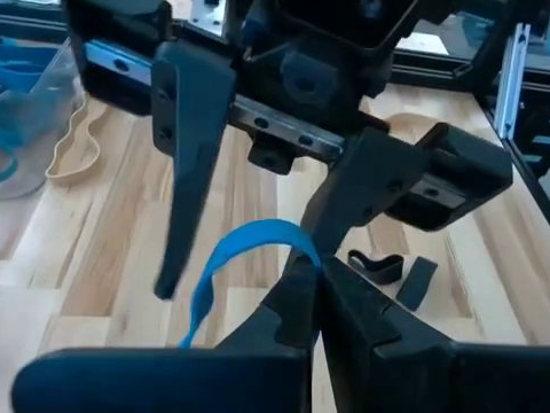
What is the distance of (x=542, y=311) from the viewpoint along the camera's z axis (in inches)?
13.34

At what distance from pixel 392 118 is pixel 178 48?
411 millimetres

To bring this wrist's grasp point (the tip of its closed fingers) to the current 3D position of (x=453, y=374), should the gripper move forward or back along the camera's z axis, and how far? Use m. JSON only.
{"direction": "back", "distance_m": 0.072}

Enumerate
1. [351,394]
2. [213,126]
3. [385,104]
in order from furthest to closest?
1. [385,104]
2. [213,126]
3. [351,394]

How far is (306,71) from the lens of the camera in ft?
0.458

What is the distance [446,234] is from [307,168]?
0.164 metres

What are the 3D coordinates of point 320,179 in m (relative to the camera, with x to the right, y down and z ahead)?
(0.050, -0.030, 0.411)

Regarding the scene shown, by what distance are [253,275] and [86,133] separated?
23.8cm

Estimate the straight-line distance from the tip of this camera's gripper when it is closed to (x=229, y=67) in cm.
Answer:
7.6

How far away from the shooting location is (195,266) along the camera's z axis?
324 mm

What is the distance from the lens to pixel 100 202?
35.3cm

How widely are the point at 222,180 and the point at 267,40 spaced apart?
260mm

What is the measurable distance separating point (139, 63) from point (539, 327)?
0.383m

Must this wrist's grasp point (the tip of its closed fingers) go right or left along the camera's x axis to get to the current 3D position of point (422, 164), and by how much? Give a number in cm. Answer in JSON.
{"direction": "right", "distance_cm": 4.1}

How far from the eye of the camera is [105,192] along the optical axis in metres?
0.362

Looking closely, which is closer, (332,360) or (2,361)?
(332,360)

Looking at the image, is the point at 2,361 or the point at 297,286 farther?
the point at 2,361

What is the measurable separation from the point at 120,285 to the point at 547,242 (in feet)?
1.427

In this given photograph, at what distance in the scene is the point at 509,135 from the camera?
50.8cm

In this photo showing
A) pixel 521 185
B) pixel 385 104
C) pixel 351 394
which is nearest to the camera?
pixel 351 394

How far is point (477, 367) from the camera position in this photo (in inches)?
1.36

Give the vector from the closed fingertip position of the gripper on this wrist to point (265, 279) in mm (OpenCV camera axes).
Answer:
(-21, 44, 216)

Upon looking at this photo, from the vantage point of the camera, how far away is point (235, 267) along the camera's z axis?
328 millimetres

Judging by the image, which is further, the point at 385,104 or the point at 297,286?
the point at 385,104

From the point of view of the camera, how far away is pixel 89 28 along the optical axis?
13.8 cm

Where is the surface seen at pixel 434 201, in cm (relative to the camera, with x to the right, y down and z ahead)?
(7.4, -0.2, 16.9)

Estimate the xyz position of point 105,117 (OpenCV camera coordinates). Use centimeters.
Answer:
(-19.1, -10.0, 42.4)
